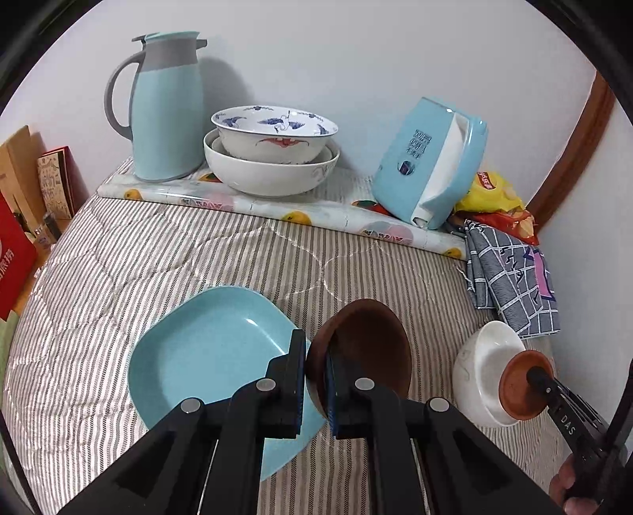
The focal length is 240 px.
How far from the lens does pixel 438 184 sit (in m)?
0.284

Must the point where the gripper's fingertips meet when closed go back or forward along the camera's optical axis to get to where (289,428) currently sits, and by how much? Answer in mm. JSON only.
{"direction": "back", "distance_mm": 65}

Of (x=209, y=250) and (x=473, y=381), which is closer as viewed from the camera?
(x=473, y=381)

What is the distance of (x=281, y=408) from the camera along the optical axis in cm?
7.1

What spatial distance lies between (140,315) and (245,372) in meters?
0.125

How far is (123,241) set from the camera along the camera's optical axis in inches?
9.39

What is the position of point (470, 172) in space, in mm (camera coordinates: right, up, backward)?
(189, 123, -227)

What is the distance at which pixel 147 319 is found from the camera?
19.9 cm

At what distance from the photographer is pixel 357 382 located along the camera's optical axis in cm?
7.9

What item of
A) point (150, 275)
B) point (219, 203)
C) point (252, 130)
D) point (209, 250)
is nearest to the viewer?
point (150, 275)

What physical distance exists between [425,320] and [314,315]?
13.8cm

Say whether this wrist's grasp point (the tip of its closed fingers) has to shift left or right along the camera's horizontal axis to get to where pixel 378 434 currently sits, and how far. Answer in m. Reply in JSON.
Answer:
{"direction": "right", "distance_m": 0.019}

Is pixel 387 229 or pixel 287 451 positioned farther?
pixel 387 229

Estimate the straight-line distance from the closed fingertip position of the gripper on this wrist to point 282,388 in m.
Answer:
0.053

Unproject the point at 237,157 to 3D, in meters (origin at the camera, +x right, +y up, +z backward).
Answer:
(-0.094, 0.149, -0.270)

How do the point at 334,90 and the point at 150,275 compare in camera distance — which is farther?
the point at 334,90

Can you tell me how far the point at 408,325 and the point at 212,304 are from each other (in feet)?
0.689

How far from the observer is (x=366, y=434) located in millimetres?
65

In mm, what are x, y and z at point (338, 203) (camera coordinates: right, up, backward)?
(38, 106, -344)

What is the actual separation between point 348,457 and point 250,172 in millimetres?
305

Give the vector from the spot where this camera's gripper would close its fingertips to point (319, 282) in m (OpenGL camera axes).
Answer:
(0.008, 0.028, -0.140)

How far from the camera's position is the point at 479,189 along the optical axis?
36.7 cm

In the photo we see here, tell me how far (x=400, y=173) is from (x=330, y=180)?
0.419 ft

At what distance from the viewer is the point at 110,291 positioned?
20.2 centimetres

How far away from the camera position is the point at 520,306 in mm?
244

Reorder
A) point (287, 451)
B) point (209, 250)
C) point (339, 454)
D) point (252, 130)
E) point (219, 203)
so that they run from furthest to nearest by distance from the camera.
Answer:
point (252, 130), point (219, 203), point (209, 250), point (339, 454), point (287, 451)

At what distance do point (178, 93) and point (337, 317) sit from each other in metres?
0.349
